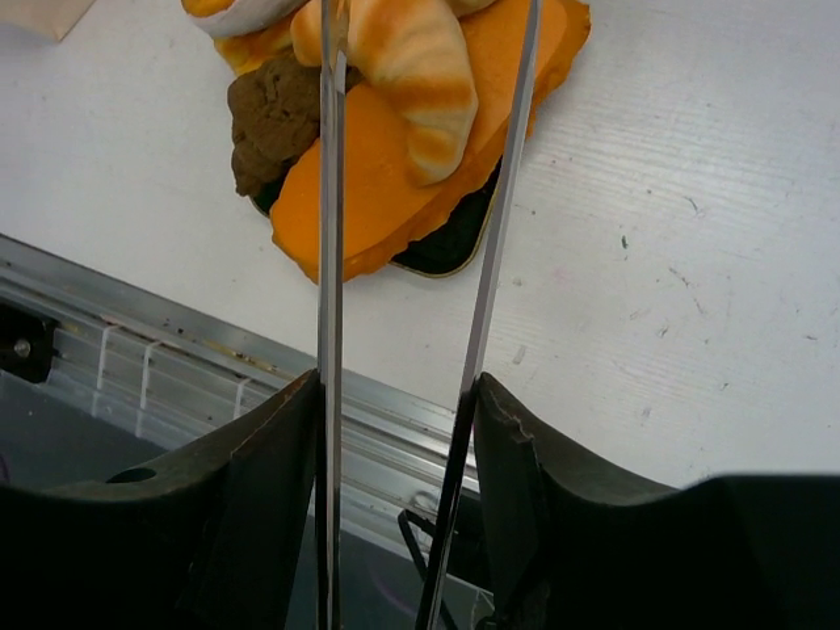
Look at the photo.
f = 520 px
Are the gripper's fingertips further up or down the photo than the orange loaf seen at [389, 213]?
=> Down
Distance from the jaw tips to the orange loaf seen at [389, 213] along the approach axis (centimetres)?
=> 16.5 cm
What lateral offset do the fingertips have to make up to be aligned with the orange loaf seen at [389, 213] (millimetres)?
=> Left: 14 mm
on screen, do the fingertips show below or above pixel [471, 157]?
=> Below
